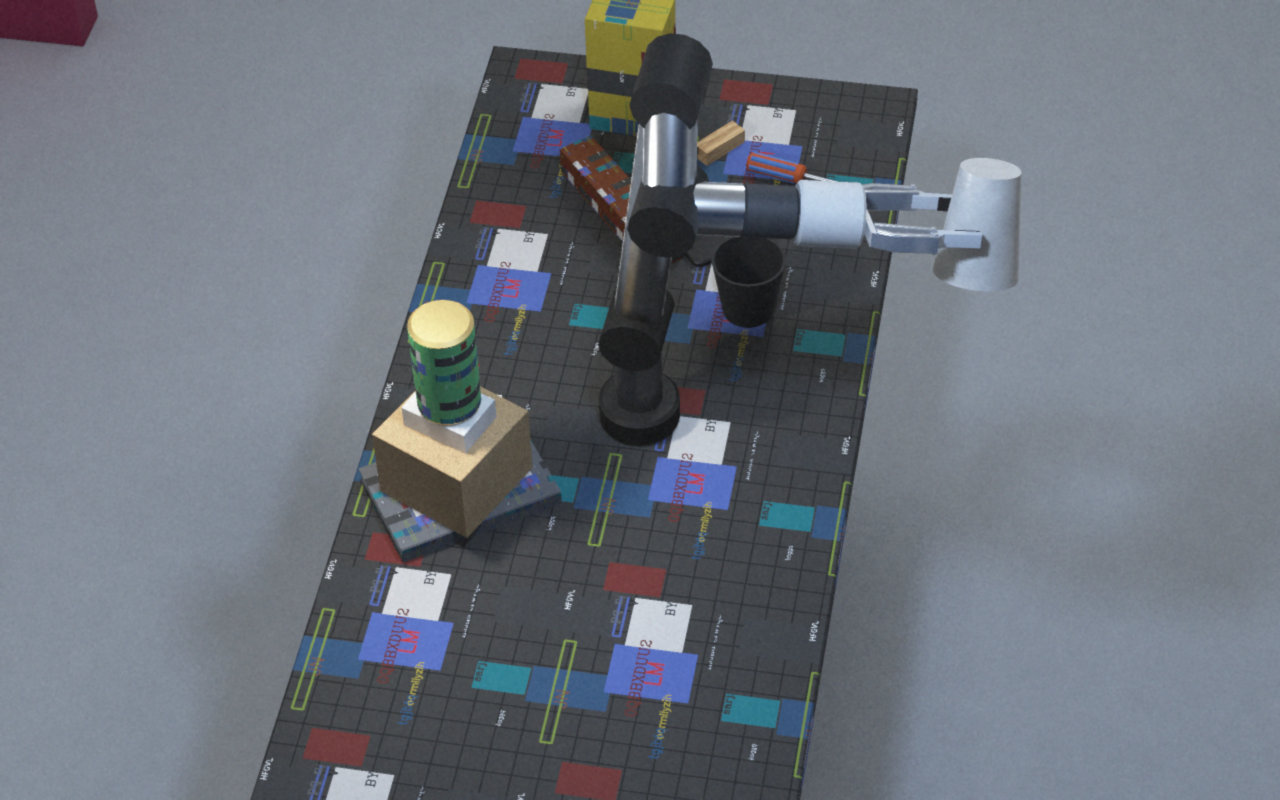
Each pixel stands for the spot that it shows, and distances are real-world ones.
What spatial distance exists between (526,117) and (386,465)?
0.626 metres

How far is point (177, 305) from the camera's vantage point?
4045 millimetres

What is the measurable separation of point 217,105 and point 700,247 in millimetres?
1363

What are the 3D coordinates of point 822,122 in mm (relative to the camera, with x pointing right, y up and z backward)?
(218, 331, -3355)

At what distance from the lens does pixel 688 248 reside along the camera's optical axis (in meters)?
2.682

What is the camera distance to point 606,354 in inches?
115.32

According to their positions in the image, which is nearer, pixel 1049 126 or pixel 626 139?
pixel 626 139

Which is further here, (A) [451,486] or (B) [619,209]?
(B) [619,209]

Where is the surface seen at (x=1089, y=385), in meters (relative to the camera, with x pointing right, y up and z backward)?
(0.624, 0.020, -3.901)

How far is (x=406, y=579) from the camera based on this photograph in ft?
9.533

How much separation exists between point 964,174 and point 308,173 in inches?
68.27

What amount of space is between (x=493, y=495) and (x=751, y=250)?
436mm

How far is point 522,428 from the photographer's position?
291.4 centimetres

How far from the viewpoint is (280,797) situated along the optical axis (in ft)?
8.953

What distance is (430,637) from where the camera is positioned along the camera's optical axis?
285.5 cm

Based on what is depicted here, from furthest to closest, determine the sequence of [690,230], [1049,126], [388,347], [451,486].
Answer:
[1049,126], [388,347], [451,486], [690,230]

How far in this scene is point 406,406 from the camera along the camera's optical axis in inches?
113.26
